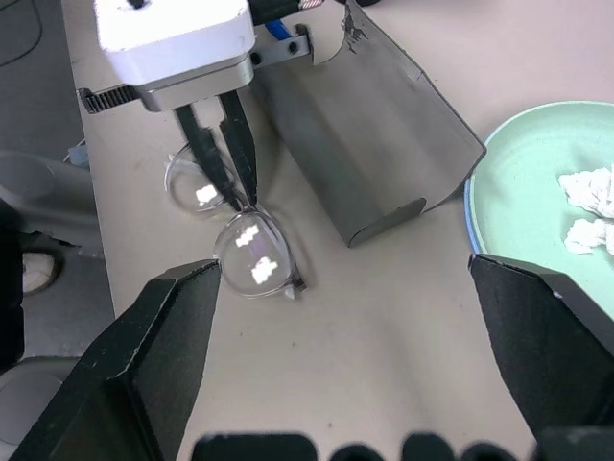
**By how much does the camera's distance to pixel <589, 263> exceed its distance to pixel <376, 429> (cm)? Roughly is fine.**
3

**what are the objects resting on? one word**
Table

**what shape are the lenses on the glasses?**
Round, slightly oval

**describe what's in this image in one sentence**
A robot gripper holds a pair of clear glasses by the middle over a pale table, next to an open grey case and a green plate with crumpled white tissue on it.

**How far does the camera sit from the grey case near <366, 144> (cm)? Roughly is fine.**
27

